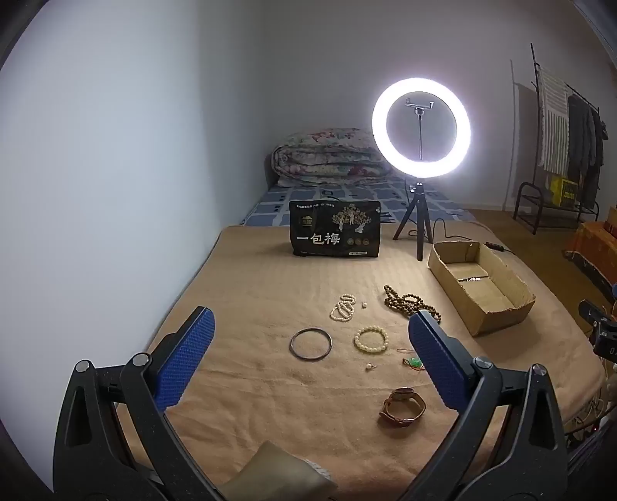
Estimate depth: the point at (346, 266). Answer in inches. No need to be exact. About 23 in from the camera.
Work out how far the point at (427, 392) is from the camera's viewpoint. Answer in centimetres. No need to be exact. Close to 27 cm.
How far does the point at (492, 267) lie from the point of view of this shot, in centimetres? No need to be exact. I'd estimate 47 cm.
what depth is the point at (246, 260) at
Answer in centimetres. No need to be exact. Maybe 63 cm.
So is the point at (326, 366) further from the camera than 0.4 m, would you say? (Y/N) N
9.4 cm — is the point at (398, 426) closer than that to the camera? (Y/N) N
